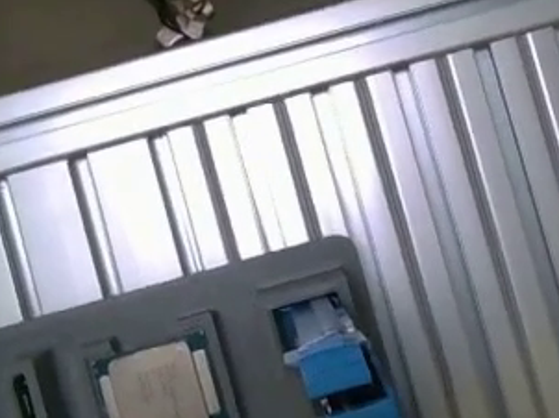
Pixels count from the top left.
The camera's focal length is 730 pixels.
* **camera depth of pixel (426, 320):** 344 millimetres
* **range to pixel (113, 86):** 344 millimetres
* **depth of pixel (556, 171):** 342 millimetres
* **viewer distance to pixel (546, 4):** 340 millimetres
* **viewer distance to pixel (82, 165):** 347 millimetres
* **depth reading for pixel (496, 219):** 341 millimetres
* **pixel (278, 36) observed depth:** 342 millimetres
